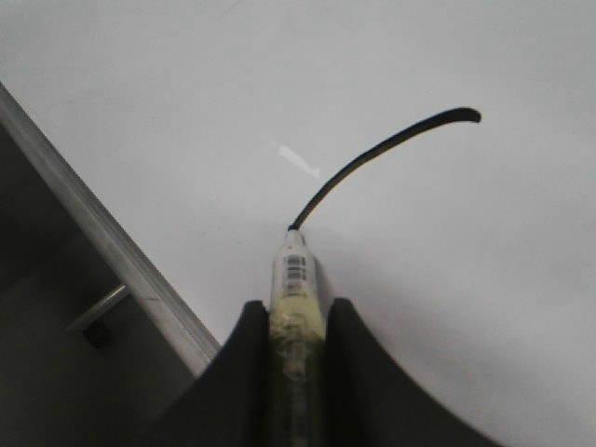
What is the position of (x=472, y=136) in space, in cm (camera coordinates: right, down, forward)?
(6.0, -2.7, 16.1)

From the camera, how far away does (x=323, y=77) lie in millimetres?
190

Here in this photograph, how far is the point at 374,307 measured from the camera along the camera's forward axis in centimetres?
16.1

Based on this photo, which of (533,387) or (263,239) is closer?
(533,387)

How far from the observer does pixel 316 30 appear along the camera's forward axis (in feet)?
0.649

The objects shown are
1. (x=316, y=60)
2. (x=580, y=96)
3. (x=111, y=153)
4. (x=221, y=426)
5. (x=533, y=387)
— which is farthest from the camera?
(x=111, y=153)

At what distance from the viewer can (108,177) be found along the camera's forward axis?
23.0 cm

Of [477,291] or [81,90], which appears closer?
[477,291]

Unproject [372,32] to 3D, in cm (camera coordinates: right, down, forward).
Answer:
(2.9, -7.5, 18.9)

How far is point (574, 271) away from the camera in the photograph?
5.48 inches

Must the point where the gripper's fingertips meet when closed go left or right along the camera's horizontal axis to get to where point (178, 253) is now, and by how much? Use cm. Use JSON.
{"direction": "left", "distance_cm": 5.5}

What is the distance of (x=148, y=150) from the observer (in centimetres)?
22.1

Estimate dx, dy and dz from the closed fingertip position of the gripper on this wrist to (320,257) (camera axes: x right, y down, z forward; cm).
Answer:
(0.7, -1.5, 5.6)

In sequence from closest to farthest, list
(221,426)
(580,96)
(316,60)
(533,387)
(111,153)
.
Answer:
(221,426) < (533,387) < (580,96) < (316,60) < (111,153)

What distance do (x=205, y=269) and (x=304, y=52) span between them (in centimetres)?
10.2

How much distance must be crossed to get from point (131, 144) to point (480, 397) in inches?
7.35

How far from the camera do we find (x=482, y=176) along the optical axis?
15.6 cm

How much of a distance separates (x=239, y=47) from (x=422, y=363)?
15.6cm

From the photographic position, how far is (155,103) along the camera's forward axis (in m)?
0.224

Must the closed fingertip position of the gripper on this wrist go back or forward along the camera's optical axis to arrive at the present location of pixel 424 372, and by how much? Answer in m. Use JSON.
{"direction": "forward", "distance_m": 0.034}

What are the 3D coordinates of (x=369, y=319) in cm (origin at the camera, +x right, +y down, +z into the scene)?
(2.4, 3.7, 16.1)

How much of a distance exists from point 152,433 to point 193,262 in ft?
0.447

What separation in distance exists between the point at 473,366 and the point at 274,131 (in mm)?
116

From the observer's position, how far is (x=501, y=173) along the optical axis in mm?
154

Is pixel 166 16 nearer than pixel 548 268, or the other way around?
pixel 548 268

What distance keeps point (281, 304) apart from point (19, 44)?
270 mm

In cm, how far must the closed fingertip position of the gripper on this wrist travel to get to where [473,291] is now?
6.4
